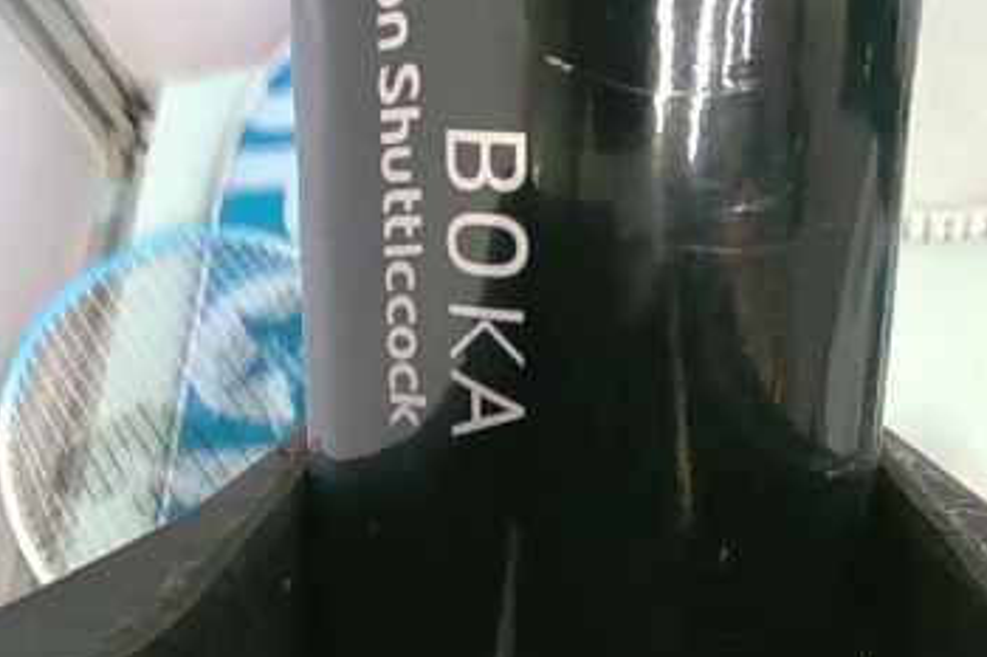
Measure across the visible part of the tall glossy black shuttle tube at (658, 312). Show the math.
Actual size ≈ 5.8 cm
Edge pixels: (308, 312), (886, 312)
Size in pixels = 886 − 308 = 578 px
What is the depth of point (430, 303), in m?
0.099
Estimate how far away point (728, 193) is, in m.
0.096
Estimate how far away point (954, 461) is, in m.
0.482
